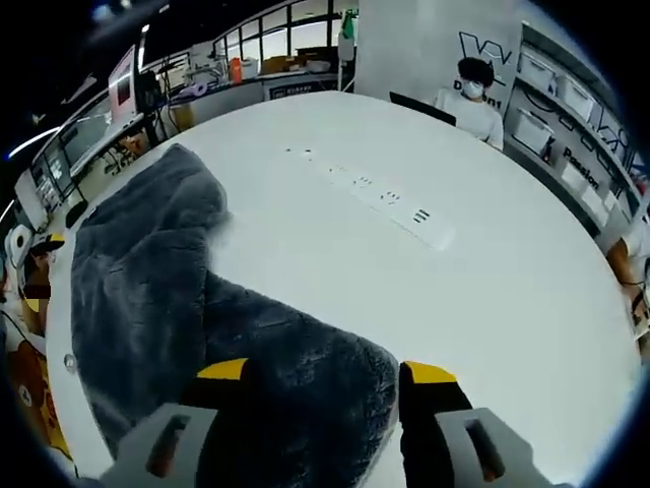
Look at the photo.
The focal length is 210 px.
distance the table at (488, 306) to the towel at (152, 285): 11.3in
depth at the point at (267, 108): 21.2in
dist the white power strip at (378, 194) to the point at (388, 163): 3.7in
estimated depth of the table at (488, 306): 6.2in
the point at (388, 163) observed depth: 11.8in
